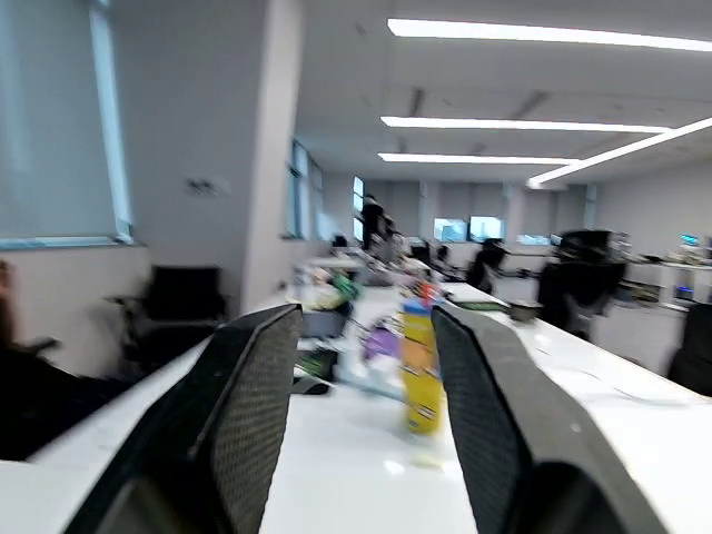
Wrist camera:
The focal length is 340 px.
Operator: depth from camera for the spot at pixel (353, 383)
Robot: Around 701 mm.
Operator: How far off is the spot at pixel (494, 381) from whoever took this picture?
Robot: Around 61 mm.
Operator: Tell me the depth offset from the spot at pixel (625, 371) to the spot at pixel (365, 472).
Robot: Around -369 mm.
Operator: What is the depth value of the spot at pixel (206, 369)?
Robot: Around 63 mm.
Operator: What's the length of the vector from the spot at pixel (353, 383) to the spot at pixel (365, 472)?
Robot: Around 261 mm.
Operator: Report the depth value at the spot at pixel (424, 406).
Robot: Around 531 mm.
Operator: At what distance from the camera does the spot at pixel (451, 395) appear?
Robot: Around 84 mm.
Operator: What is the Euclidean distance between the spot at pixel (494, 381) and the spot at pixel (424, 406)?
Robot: Around 504 mm.
